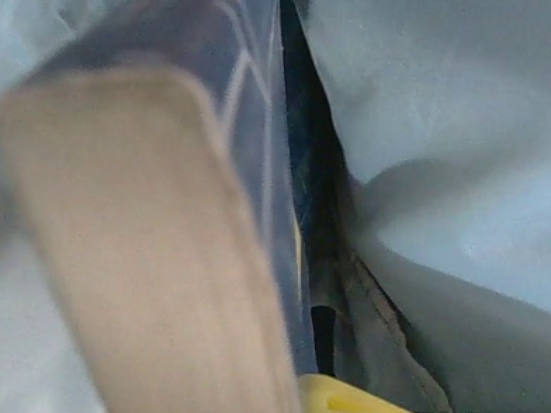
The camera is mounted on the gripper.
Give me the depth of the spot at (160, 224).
approximately 4.3 centimeters
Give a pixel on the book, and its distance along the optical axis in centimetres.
(173, 288), 4.5 centimeters
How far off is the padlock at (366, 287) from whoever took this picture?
I can't spot any padlock.
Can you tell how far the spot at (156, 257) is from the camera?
approximately 4.4 centimeters
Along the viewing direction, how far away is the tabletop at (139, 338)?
I can't find the tabletop in this picture.
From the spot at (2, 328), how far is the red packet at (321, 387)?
I don't see a red packet.
